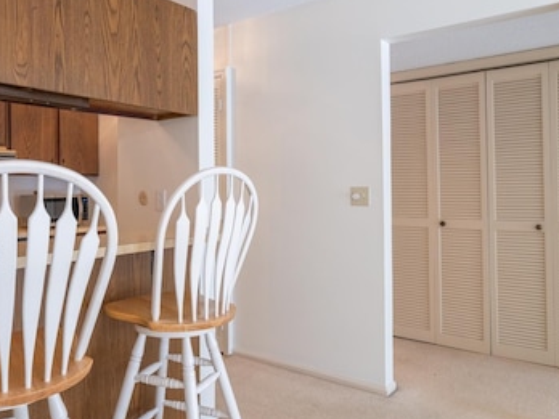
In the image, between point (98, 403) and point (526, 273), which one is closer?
point (98, 403)

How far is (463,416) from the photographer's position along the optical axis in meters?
2.61

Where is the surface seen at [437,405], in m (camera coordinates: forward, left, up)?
(2.73, -0.79, -1.01)

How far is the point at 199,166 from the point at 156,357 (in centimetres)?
89

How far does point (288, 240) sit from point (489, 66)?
6.03ft

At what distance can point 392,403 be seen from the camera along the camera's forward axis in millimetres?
2710

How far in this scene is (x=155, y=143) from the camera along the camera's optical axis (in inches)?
96.2

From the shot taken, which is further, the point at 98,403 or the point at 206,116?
the point at 206,116

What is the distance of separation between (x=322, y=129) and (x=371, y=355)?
4.33 feet

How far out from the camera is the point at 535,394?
9.70ft

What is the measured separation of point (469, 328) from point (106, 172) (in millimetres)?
3026

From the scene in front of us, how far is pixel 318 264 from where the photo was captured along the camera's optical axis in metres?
3.00

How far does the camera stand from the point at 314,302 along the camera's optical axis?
3026mm

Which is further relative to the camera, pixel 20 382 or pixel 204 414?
pixel 204 414

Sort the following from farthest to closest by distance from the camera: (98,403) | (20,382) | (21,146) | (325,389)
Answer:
(21,146)
(325,389)
(98,403)
(20,382)

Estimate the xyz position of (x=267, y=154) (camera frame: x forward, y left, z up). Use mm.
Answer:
(3148, 97, 361)

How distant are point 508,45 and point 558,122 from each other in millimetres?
584

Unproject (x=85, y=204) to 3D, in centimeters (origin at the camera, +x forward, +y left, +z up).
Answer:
(391, 167, 4)

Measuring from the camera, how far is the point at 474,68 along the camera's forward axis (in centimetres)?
357

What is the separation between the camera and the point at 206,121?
91.6 inches

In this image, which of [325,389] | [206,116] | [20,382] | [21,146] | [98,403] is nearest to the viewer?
[20,382]

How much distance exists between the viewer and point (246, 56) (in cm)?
322

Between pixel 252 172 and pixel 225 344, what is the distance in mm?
1190
